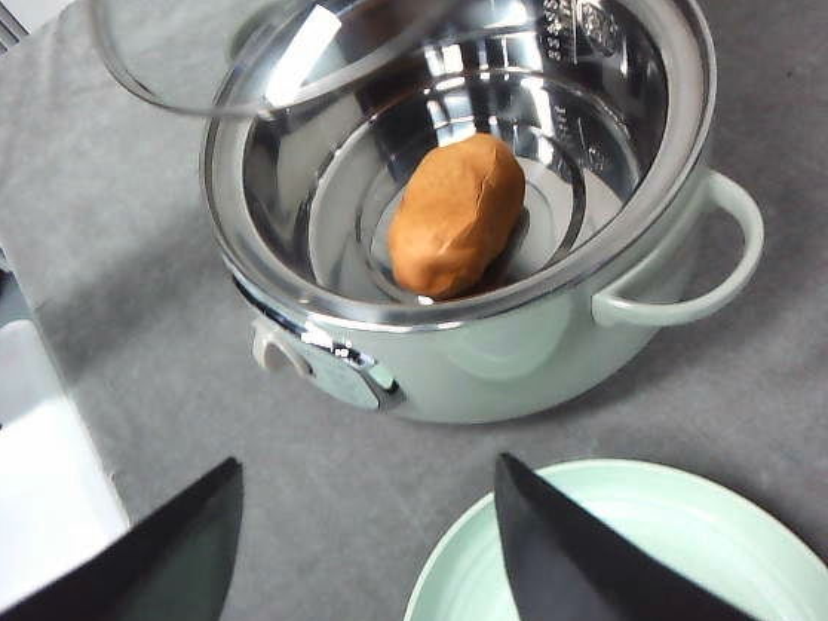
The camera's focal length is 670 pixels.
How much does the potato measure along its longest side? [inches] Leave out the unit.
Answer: 3.4
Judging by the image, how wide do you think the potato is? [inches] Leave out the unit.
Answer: 2.3
